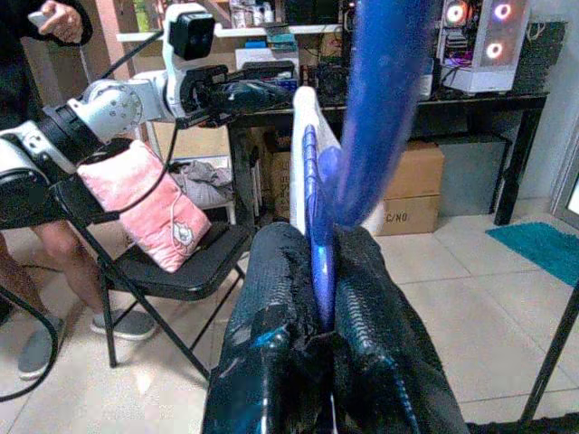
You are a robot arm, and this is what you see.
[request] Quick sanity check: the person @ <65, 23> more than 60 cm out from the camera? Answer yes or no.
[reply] Yes
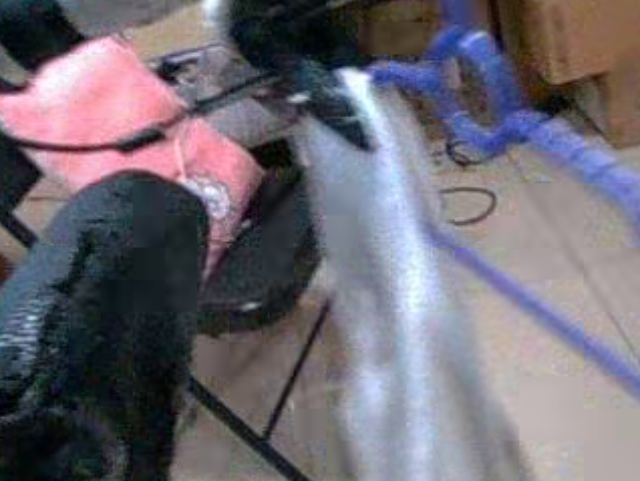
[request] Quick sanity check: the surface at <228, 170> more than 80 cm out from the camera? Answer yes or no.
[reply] Yes
